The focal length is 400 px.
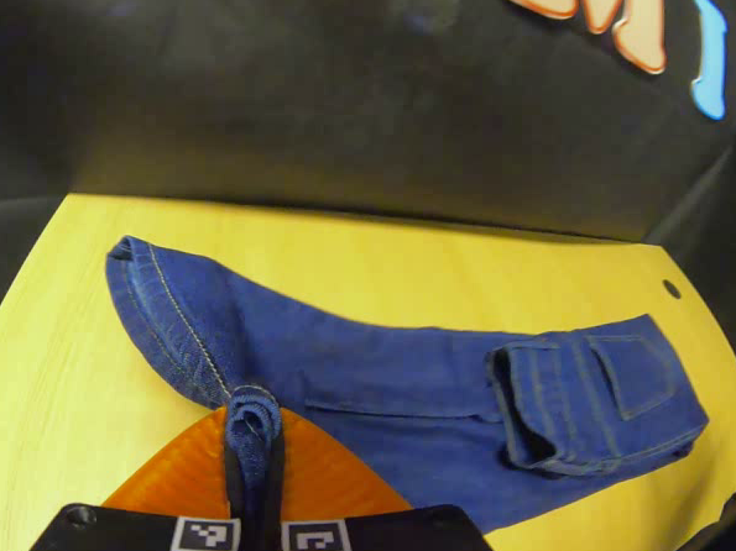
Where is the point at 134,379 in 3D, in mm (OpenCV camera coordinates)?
(-165, 91, 243)

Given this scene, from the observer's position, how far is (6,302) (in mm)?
243

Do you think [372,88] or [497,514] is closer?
[497,514]

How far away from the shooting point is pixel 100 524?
52 mm

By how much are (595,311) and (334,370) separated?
385mm

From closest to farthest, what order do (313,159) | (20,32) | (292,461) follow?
(292,461)
(20,32)
(313,159)

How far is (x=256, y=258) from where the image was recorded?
0.38m

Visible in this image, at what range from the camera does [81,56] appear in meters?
0.22

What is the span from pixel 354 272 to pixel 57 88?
0.36 metres

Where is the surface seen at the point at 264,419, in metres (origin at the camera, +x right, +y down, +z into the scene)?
(-0.032, 0.055, 0.120)

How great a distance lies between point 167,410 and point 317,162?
299 millimetres

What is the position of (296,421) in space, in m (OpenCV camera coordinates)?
(-0.022, 0.059, 0.129)

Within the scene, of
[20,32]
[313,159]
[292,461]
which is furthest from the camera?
[313,159]

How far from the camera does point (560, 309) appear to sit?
1.500ft

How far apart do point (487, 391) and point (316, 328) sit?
0.513ft

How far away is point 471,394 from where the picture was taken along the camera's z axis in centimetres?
30.2

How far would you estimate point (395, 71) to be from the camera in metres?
0.32

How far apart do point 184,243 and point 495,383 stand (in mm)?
328

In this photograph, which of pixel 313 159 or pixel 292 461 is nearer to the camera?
pixel 292 461

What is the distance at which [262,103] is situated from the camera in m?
0.32

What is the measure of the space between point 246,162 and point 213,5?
18.4 cm

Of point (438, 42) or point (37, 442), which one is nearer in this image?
point (37, 442)

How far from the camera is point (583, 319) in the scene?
1.491ft
